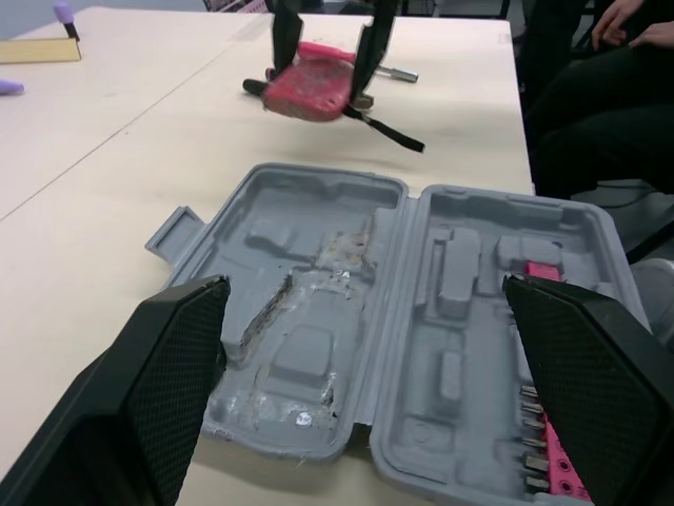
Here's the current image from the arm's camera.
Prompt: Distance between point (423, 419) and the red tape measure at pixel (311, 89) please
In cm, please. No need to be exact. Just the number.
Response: 23

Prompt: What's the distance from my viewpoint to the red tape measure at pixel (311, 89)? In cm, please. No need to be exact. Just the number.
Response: 30

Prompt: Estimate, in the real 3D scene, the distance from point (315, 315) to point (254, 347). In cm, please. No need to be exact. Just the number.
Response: 4

